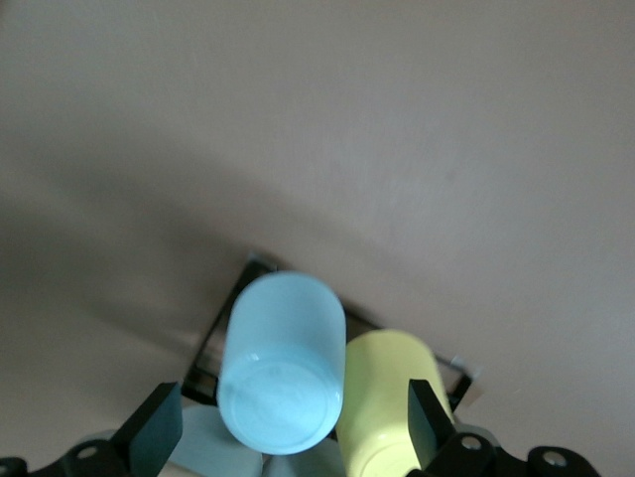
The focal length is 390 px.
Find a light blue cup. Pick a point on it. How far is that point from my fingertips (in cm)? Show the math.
Where the fingertips would meet: pixel (296, 388), depth ≈ 16.4 cm
Light blue cup: pixel (284, 374), depth ≈ 18.1 cm
Ahead = object depth − fingertip depth = 18.1 − 16.4 = 1.7 cm
Right of the fingertips ≈ -0.7 cm
Down from the fingertips ≈ 0.0 cm
Straight-line distance = √(ahead² + right² + down²) = √(1.7² + (-0.7)² + 0.0²) = 1.8 cm
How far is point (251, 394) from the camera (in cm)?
18.2
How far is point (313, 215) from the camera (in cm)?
32.1
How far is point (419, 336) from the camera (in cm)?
34.8
